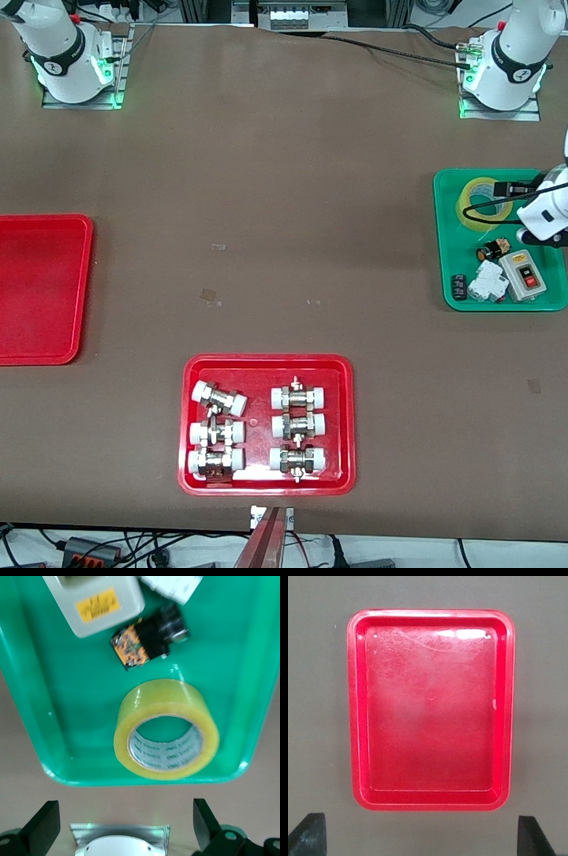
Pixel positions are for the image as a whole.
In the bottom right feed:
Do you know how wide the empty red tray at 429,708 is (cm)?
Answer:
26.7 cm
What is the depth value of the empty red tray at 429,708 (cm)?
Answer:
55.9 cm
